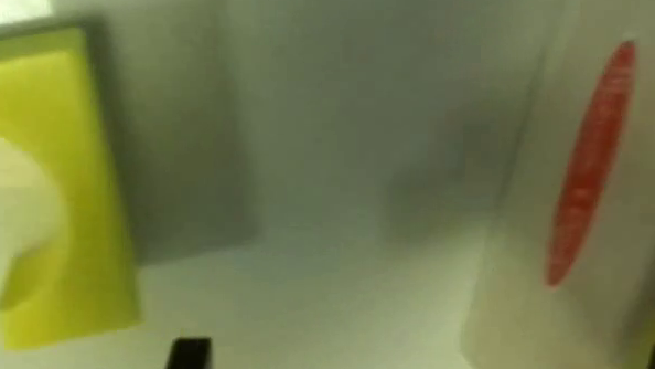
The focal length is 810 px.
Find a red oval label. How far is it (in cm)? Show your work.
Position in the image: (604, 122)
Edges: (553, 286), (629, 41)
Size in pixels = sqrt((629 - 553)**2 + (286 - 41)**2) = 257 px
Physical size ~ 5.5 cm
Distance = focal length * physical size / size in pixels = 810 * 5.5 / 257 = 17.3 cm
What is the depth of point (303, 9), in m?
0.184
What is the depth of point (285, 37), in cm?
18.6
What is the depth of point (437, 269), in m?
0.221
